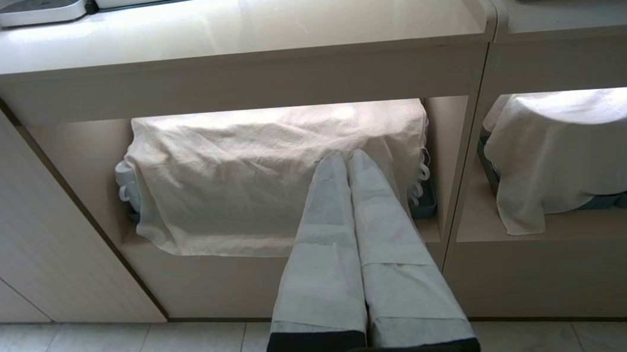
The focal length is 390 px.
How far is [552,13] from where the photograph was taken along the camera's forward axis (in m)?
0.583

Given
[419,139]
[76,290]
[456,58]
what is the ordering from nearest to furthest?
1. [456,58]
2. [419,139]
3. [76,290]

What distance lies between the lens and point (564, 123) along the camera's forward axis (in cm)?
79.6

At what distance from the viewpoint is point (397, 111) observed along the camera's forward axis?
0.914 metres

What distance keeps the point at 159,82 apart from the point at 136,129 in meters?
0.427

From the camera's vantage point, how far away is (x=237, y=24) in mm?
692

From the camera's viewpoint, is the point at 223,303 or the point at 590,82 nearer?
the point at 590,82

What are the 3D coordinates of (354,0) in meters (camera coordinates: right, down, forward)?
(0.074, -0.324, 0.718)

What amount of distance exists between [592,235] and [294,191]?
69.5 centimetres

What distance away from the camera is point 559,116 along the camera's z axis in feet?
2.639

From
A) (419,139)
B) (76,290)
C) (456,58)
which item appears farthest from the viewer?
(76,290)

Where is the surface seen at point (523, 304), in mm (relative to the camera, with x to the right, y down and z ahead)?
(589, 362, 1074)

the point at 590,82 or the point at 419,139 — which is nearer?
the point at 590,82

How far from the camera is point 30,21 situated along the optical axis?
0.823 meters

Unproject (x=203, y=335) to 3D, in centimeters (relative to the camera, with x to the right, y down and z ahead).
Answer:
(-35.5, 51.4, 122.5)

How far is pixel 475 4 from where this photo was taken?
0.589m

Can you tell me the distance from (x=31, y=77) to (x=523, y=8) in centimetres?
81.1

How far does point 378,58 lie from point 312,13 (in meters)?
0.178

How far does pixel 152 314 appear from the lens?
47.37 inches

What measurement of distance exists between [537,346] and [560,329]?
0.301 ft

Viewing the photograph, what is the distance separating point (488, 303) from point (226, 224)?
760 mm

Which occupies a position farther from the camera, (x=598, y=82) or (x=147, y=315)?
(x=147, y=315)

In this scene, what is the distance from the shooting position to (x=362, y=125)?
35.20 inches
